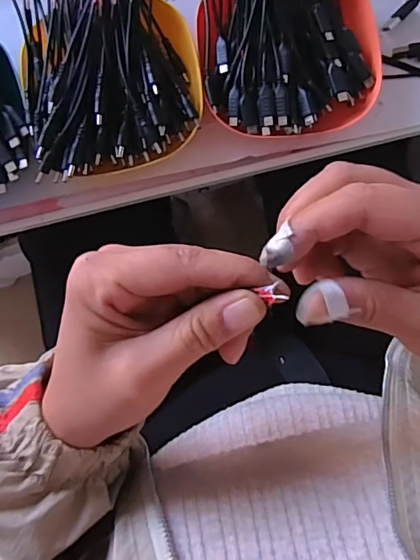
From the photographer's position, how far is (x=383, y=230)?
190mm

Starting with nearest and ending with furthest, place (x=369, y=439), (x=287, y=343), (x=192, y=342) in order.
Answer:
(x=192, y=342), (x=369, y=439), (x=287, y=343)

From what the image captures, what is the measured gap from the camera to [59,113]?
0.347 m

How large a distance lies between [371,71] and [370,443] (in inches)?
10.29

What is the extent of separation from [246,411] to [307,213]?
0.653ft

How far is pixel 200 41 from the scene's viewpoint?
14.10 inches

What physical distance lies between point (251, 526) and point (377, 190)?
6.55 inches

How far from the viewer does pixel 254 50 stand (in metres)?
0.349

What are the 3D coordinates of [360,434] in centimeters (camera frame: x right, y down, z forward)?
(8.3, 8.3, 28.3)

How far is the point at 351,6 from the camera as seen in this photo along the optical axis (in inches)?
13.94

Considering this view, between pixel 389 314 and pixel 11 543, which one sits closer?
pixel 389 314

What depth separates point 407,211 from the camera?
186 mm

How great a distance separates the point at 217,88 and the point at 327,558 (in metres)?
0.299

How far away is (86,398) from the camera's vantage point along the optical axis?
220 millimetres

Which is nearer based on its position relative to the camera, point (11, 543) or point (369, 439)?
point (11, 543)

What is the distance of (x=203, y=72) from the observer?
1.177ft

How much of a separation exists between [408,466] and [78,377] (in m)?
0.160

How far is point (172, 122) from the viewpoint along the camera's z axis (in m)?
0.357

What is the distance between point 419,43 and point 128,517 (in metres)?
0.381

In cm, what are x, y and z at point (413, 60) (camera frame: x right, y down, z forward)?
(16.8, -18.1, 38.2)

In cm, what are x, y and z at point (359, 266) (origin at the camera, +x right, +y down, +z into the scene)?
(7.9, -0.8, 25.9)

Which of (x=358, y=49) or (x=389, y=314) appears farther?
(x=358, y=49)

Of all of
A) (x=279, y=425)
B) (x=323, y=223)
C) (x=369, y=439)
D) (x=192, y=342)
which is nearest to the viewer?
(x=323, y=223)
